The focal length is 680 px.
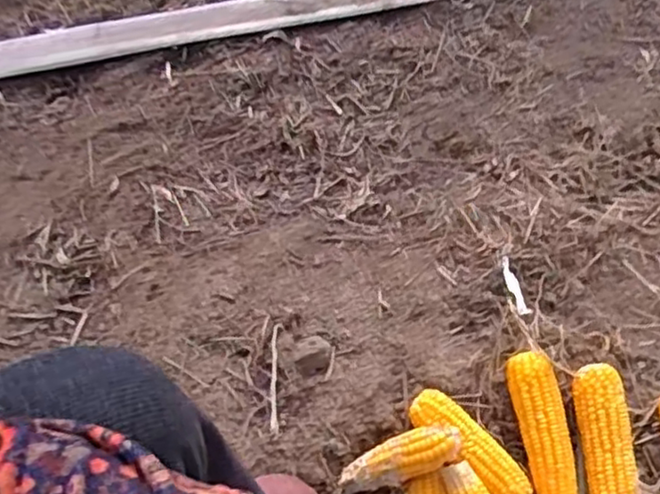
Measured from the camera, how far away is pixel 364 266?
895 millimetres

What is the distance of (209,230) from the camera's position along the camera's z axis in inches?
38.05

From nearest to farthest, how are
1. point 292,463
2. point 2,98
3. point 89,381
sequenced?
1. point 89,381
2. point 292,463
3. point 2,98

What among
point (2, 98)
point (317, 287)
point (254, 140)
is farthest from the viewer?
point (2, 98)

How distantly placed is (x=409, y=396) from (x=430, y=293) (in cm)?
14.3

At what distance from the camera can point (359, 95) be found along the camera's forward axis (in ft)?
3.628

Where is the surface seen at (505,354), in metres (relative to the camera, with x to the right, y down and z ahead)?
(0.206, 0.125, 0.774)

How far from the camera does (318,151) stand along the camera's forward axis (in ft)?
3.424

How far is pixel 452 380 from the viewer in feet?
2.550

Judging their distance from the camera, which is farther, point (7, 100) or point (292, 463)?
point (7, 100)

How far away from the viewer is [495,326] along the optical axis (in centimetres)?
80.3

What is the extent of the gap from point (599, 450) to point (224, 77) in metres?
0.790

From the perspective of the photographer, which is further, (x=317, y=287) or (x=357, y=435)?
(x=317, y=287)

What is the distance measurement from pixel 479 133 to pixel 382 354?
0.407 meters

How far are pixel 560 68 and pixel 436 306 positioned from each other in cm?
50.0

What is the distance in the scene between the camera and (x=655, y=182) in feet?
3.096

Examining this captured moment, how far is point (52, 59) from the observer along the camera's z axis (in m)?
1.209

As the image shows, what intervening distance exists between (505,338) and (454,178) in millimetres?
291

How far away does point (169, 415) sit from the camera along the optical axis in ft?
1.279

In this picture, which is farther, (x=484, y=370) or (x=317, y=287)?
(x=317, y=287)

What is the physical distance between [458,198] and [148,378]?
639mm

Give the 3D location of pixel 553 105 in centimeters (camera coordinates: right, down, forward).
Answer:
(34.8, -22.1, 104.7)

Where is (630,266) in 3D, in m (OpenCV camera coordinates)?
(0.387, 0.024, 0.843)
